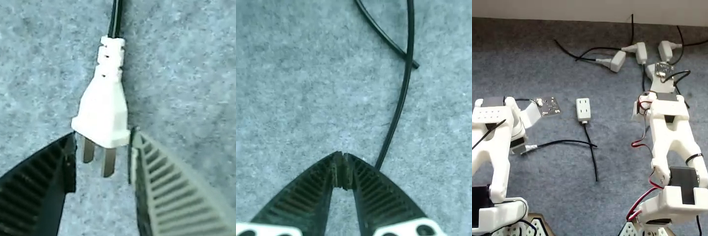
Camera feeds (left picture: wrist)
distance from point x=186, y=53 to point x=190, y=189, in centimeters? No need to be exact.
~6 cm

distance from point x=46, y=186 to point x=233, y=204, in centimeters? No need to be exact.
~10 cm

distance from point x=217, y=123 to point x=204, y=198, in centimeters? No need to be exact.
~7 cm

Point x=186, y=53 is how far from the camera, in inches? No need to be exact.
~6 in

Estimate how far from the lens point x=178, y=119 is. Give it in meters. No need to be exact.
~0.16 m

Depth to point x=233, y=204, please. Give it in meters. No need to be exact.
~0.18 m

